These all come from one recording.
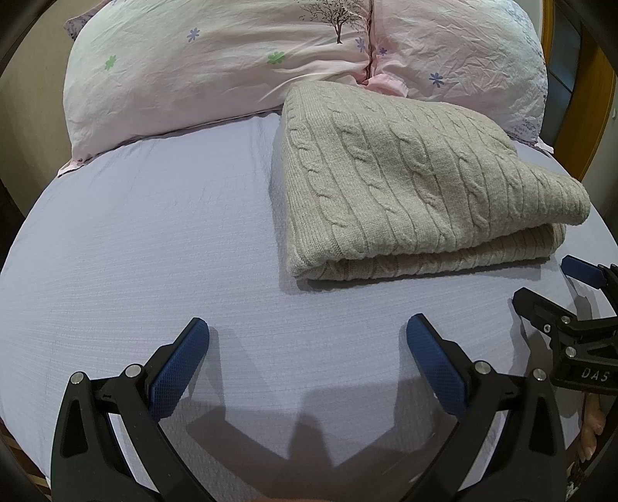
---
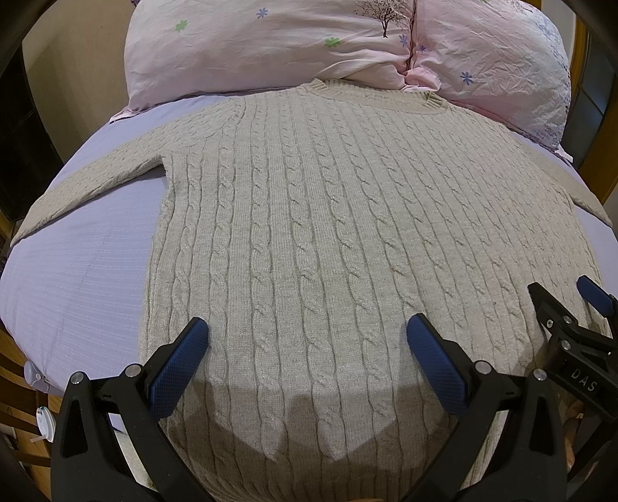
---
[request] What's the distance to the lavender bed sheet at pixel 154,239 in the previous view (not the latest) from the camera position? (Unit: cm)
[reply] It's 13.5 cm away.
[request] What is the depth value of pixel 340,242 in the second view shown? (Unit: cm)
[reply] About 13.5 cm.
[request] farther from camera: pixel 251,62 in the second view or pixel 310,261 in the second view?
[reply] My answer is pixel 251,62 in the second view.
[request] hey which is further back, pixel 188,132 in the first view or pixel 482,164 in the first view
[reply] Pixel 188,132 in the first view lies farther out.
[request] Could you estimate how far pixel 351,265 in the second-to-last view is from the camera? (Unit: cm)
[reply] 11.3 cm or so.
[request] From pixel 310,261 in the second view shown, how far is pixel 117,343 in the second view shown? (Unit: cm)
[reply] It's about 12.9 cm.
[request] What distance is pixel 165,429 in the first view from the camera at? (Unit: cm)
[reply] Looks like 6.9 cm.
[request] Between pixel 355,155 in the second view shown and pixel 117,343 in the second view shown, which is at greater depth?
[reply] That would be pixel 355,155 in the second view shown.
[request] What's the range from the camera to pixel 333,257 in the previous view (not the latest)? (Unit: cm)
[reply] I'd estimate 10.3 cm.
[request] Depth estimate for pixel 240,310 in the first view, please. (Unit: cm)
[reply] 10.8 cm.
